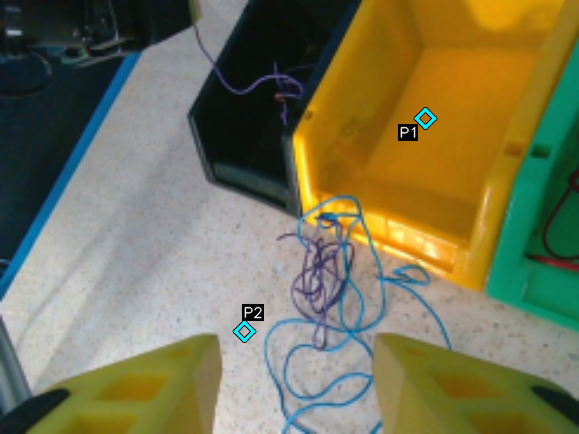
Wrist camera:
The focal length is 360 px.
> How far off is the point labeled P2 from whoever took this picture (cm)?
28.7 centimeters.
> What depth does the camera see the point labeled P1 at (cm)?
25.8 centimeters.
